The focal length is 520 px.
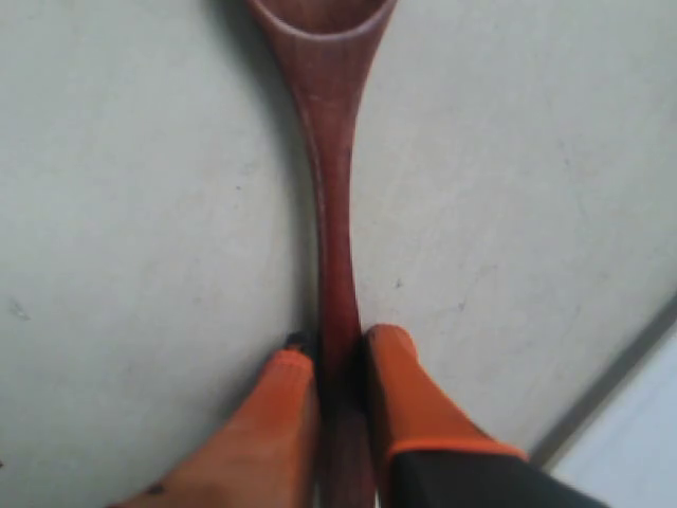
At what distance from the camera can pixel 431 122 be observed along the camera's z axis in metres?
0.123

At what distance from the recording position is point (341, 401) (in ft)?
0.383

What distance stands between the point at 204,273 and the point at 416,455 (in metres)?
0.070

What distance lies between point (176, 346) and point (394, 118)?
2.94 inches

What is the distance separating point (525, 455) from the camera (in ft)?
0.480

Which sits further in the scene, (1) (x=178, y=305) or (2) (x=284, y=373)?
(1) (x=178, y=305)

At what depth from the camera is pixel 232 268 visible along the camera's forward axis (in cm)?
12.3

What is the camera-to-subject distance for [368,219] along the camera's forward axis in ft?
0.413

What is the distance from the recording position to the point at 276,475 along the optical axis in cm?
6.6

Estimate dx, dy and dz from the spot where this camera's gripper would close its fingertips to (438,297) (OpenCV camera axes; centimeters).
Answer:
(2.4, -1.7, 1.3)

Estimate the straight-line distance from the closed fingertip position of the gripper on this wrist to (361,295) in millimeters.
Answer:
21

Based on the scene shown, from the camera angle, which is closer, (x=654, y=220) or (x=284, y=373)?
(x=284, y=373)

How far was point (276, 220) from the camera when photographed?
123 millimetres

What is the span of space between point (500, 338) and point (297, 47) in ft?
0.291

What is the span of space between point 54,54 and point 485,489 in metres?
0.111

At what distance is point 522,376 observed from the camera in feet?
0.463

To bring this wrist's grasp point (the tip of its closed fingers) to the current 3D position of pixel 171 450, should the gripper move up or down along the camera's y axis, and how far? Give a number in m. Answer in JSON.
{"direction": "down", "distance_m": 0.020}

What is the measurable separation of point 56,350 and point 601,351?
138 millimetres

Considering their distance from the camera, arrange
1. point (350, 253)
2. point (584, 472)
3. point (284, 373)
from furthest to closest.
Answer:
point (584, 472) → point (350, 253) → point (284, 373)

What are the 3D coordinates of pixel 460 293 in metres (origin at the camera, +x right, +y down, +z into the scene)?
(0.032, 0.016, 0.133)

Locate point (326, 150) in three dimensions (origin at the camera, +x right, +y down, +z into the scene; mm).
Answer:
(-2, -18, 112)

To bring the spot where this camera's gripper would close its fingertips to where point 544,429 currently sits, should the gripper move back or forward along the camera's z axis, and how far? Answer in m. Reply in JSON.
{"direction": "forward", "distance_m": 0.025}

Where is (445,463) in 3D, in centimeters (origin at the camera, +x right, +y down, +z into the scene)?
(1.4, 3.0, 6.8)

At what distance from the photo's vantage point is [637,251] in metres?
0.139

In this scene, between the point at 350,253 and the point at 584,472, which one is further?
the point at 584,472

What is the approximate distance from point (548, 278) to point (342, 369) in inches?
2.37

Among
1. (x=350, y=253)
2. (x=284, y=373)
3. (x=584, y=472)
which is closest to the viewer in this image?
(x=284, y=373)
